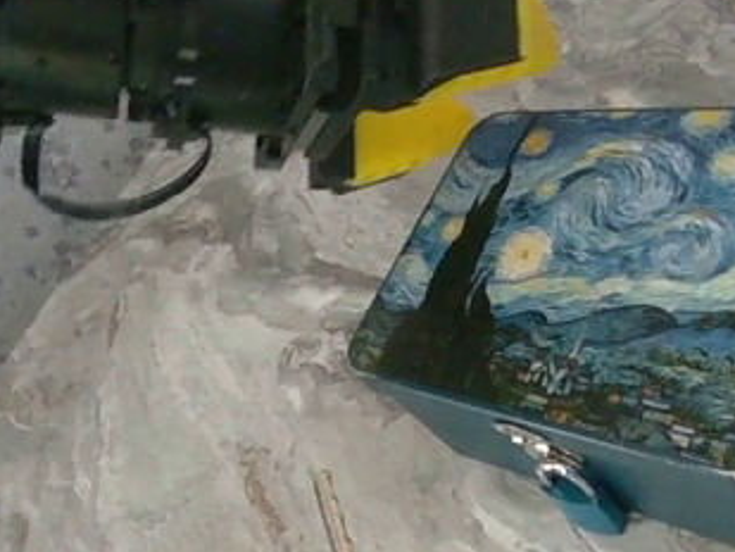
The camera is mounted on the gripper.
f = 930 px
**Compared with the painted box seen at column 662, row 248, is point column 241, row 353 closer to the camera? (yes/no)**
No.

